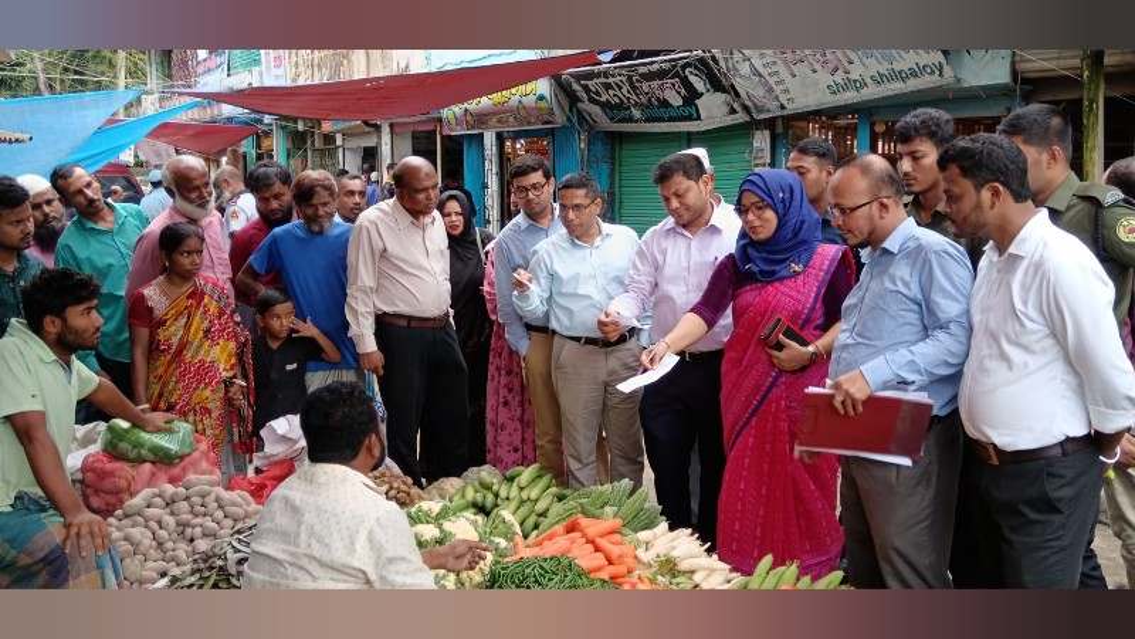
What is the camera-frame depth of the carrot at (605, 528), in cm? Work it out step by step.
Edge pixels: (583, 529), (622, 525)
True size across the line of sight ≈ 16.1 cm
Size in pixels = √((622 - 583)² + (529 - 525)²) = 39 px
Focal length ≈ 1040 px
Distance from the camera = focal length · true size / size in pixels = 1040 · 16.1 / 39 = 429.3 cm
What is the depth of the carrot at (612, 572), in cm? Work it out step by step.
Edge pixels: (591, 575), (628, 569)
True size across the line of sight ≈ 14.4 cm
Size in pixels = √((628 - 591)² + (575 - 569)²) = 37 px
Distance from the camera = focal length · true size / size in pixels = 1040 · 14.4 / 37 = 404.8 cm
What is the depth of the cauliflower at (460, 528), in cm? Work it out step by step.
Edge pixels: (441, 528), (476, 530)
True size across the line of sight ≈ 14.3 cm
Size in pixels = √((476 - 441)² + (530 - 528)²) = 35 px
Distance from the camera = focal length · true size / size in pixels = 1040 · 14.3 / 35 = 424.9 cm
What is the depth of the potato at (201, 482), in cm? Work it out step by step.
Edge pixels: (181, 483), (220, 480)
True size across the line of sight ≈ 17.6 cm
Size in pixels = √((220 - 181)² + (483 - 480)²) = 39 px
Distance from the camera = focal length · true size / size in pixels = 1040 · 17.6 / 39 = 469.3 cm
